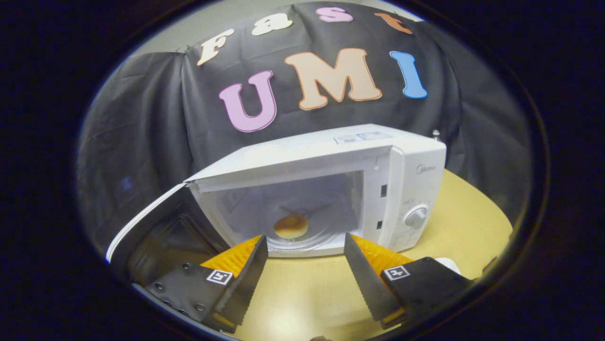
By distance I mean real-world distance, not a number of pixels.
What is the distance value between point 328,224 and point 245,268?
273 millimetres

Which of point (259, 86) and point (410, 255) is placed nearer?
point (410, 255)

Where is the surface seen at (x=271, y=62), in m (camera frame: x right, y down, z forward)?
(-0.140, -0.561, 0.480)

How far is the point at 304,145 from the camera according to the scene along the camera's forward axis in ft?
0.871

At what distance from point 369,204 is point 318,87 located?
0.553 m

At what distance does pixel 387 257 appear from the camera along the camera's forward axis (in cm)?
8.3

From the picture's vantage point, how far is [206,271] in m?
0.060

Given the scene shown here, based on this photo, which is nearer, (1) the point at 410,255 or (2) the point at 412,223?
(2) the point at 412,223

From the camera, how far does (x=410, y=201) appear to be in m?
0.169

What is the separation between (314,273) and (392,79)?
82.0cm

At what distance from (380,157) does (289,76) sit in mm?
576

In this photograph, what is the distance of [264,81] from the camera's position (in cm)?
52.9

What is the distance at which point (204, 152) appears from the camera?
71.0 cm

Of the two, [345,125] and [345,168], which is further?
[345,125]

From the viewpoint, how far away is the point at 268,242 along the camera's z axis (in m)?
0.300

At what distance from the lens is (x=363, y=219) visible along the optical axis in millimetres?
231

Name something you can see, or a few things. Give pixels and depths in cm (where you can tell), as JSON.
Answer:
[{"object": "wooden table", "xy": [472, 213]}, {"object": "round golden bun", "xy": [290, 226], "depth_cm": 32.9}, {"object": "white microwave", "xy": [416, 161], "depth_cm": 14.5}]

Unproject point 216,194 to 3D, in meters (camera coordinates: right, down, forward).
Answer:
(-0.183, 0.049, 0.281)
